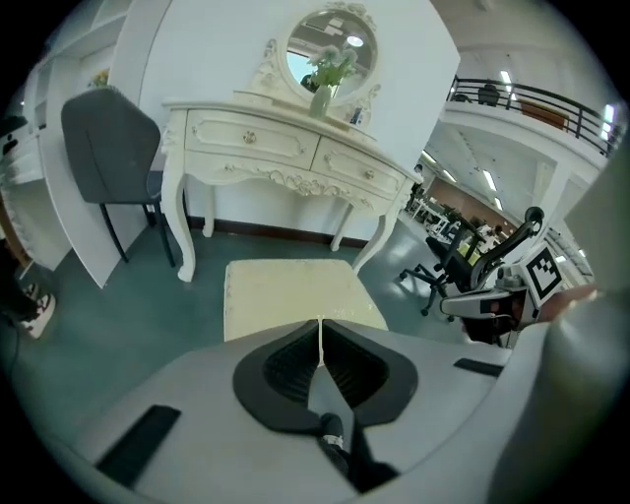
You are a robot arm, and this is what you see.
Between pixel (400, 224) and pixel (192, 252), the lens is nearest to pixel (192, 252).
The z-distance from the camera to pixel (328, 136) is 390 mm.
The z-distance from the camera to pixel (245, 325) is 223 mm.
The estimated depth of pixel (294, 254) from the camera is 1035 mm.
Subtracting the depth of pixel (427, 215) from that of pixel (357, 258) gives -4069 mm.
